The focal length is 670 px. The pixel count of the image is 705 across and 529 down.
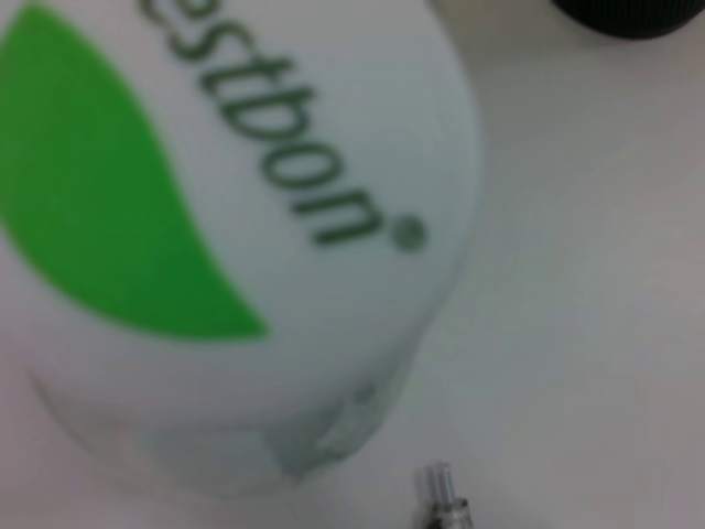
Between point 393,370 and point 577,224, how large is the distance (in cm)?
8.5

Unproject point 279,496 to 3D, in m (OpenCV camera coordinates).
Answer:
(-0.020, 0.069, 0.204)

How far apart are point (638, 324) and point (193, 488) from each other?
0.156 metres

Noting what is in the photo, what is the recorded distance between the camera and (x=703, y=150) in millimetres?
250

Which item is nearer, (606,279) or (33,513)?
(33,513)

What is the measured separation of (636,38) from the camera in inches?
9.69

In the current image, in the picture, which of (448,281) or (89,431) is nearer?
(89,431)

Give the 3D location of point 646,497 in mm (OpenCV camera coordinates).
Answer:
(98, 75, 220)

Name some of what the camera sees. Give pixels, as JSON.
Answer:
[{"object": "bottle", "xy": [221, 220]}]

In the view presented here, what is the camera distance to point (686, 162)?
0.248 metres

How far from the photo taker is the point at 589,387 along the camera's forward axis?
0.225 m

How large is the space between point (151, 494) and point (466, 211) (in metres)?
0.133

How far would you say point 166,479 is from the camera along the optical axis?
7.81 inches

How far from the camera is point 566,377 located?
0.224 metres

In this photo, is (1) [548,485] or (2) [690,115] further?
(2) [690,115]

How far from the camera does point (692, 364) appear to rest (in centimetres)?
23.2

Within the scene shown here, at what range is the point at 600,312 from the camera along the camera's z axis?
0.757 ft
